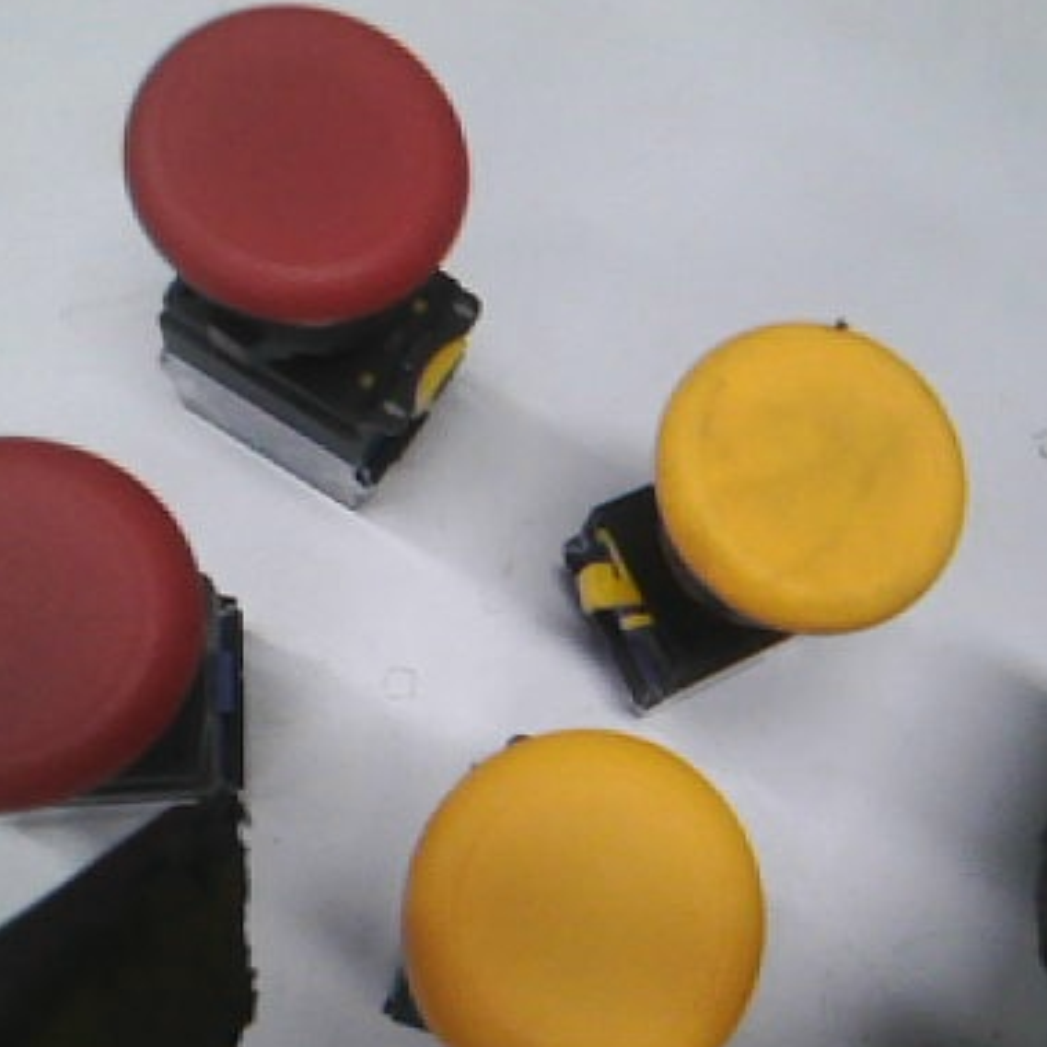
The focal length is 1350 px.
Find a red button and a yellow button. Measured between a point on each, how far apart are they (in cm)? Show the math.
Red button: at (1, 606), depth ≈ 13.6 cm
Yellow button: at (584, 913), depth ≈ 14.1 cm
Gap across the image ≈ 6.6 cm
Depth gap = 14.1 - 13.6 = 0.5 cm
Distance = √(gap across the image² + depth gap²) = √(6.6² + 0.5²) = 6.6 cm
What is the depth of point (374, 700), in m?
0.216
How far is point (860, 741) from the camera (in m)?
0.231
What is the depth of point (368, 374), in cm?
18.8
